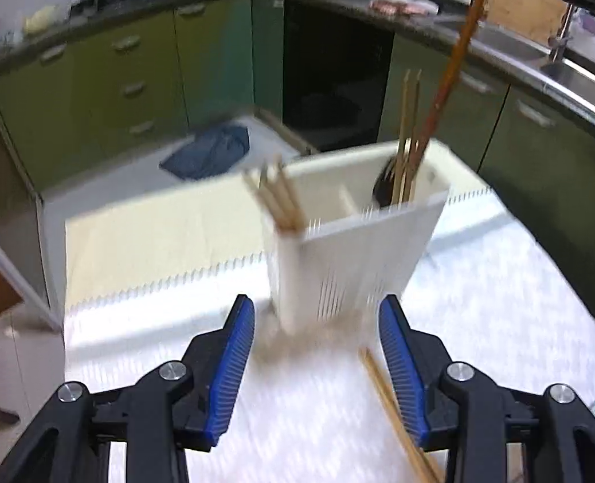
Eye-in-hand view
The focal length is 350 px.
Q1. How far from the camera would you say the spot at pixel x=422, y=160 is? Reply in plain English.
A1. The distance from the camera to the spot at pixel x=422, y=160 comes out to 27.8 centimeters.

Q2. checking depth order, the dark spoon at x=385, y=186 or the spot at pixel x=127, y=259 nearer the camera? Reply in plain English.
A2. Between the dark spoon at x=385, y=186 and the spot at pixel x=127, y=259, the lens is nearest to the dark spoon at x=385, y=186.

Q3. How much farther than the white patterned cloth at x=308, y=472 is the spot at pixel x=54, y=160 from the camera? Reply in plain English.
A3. The additional distance from the camera to the spot at pixel x=54, y=160, beyond the white patterned cloth at x=308, y=472, is 111.9 centimeters.

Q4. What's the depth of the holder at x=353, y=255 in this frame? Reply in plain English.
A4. The holder at x=353, y=255 has a depth from the camera of 26.0 centimeters.

